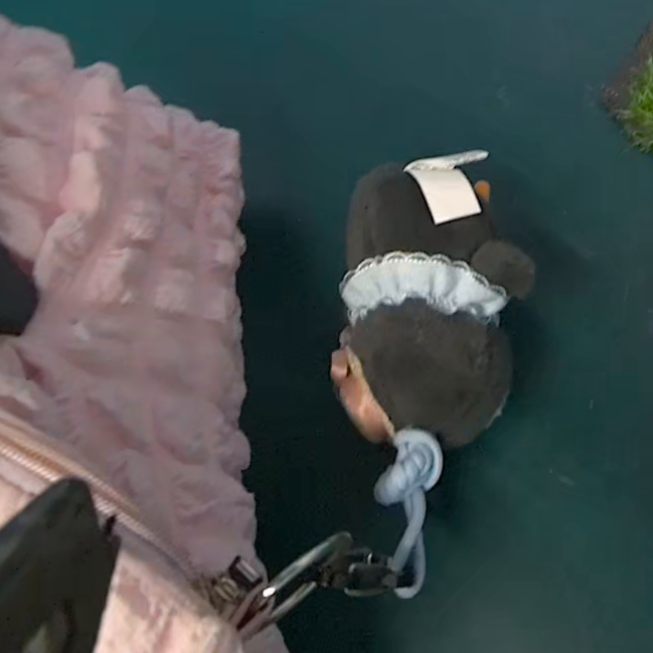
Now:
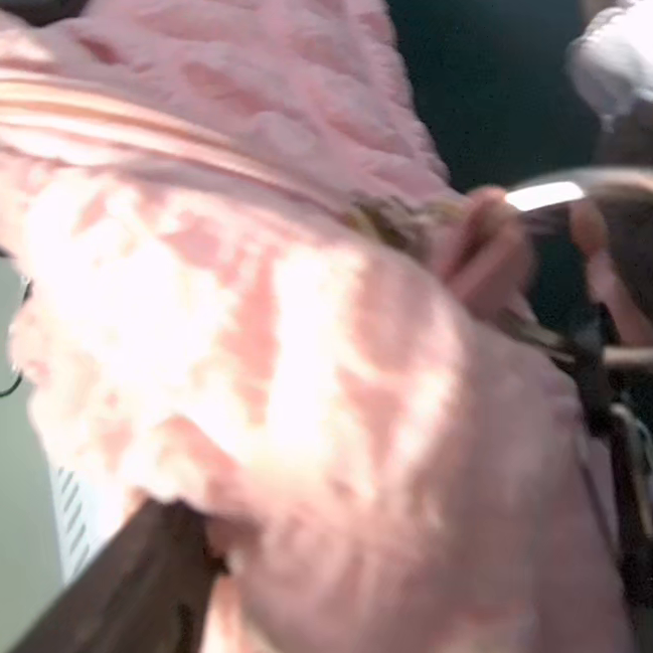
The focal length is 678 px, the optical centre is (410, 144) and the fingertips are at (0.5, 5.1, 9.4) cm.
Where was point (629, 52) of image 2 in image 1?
[376, 281]
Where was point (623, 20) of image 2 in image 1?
[376, 266]
